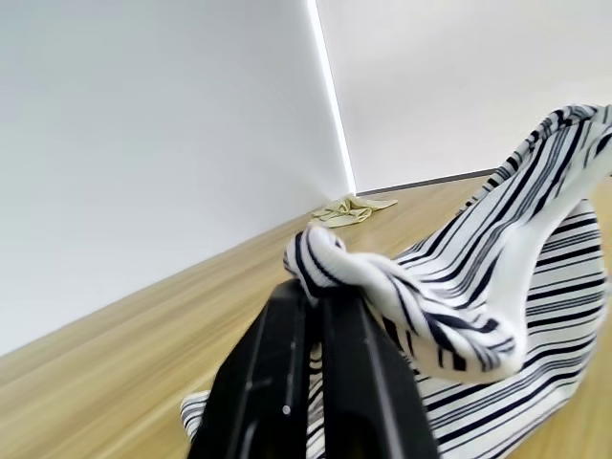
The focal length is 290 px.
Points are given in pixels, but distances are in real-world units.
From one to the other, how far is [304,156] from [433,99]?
0.464 metres

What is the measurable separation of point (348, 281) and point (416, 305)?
20 mm

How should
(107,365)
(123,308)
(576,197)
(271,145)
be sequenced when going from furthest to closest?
(271,145) > (123,308) > (107,365) > (576,197)

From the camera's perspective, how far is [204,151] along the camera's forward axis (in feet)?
2.648

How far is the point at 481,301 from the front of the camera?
11.6 cm

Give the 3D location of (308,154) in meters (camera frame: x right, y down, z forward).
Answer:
(-0.007, -0.349, 1.066)

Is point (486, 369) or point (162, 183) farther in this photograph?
point (162, 183)

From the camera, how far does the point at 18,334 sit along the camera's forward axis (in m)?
0.544

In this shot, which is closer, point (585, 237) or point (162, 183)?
point (585, 237)

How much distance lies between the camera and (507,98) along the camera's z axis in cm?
85.8

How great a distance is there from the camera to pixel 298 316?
0.070 meters

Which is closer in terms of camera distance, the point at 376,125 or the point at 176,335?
the point at 176,335

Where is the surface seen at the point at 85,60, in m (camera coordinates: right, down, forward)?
(-0.486, -0.407, 0.620)

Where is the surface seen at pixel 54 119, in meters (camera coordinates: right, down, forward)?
(-0.524, -0.266, 0.587)

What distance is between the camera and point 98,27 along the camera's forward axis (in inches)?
24.82

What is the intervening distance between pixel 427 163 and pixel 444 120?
5.66 inches

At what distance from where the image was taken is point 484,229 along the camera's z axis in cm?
15.6

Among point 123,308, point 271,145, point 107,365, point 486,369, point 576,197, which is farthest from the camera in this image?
point 271,145

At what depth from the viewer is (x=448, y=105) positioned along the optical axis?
94.0cm

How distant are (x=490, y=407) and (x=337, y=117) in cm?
116.1

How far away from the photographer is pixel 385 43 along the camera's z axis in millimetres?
973

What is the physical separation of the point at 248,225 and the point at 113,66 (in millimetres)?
495

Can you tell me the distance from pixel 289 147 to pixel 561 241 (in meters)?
0.942
